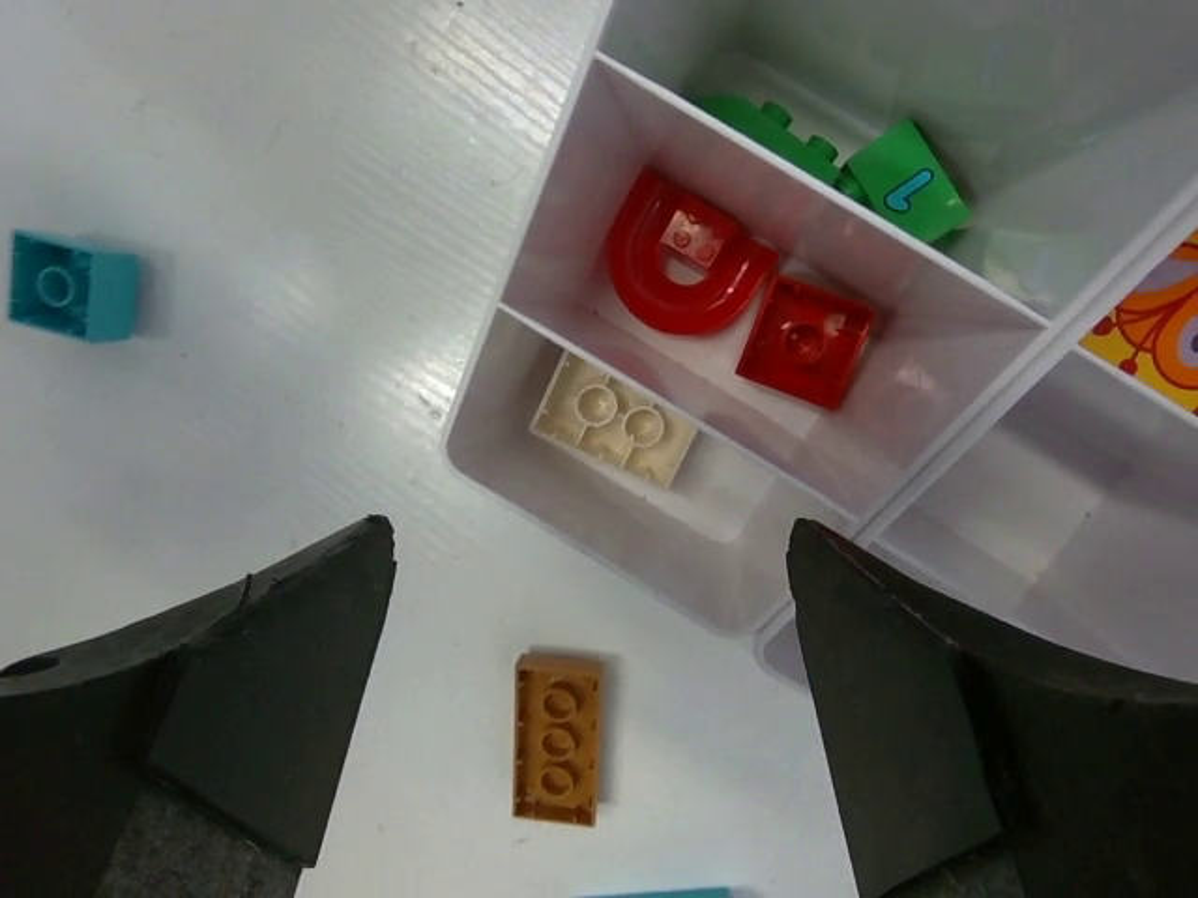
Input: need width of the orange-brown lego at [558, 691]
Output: 0.032 m or so.
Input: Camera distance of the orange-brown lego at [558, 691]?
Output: Somewhere near 0.266 m.
